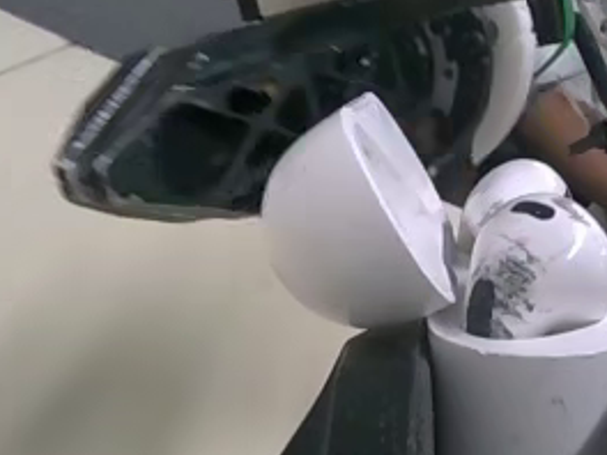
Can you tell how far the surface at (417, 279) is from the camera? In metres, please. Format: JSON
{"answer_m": 0.084}
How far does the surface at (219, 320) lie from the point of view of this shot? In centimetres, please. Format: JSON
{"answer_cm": 40.2}
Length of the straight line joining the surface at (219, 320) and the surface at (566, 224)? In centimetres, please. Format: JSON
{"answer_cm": 32.5}
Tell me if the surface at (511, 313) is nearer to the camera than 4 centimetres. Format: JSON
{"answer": false}
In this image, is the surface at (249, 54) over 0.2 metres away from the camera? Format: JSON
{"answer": false}
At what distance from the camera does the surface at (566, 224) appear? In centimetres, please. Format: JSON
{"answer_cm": 8.5}
